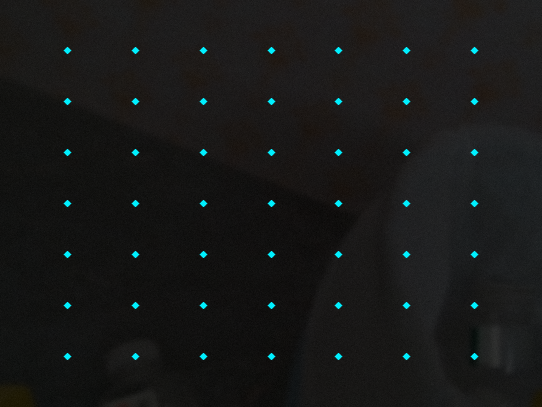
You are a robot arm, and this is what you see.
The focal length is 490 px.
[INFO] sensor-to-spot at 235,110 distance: 57.1 cm
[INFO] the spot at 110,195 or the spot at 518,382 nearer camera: the spot at 518,382
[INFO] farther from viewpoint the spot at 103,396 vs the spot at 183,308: the spot at 183,308
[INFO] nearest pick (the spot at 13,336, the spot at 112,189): the spot at 13,336
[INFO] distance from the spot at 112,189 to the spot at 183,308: 15.4 cm
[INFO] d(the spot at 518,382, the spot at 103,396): 31.0 cm
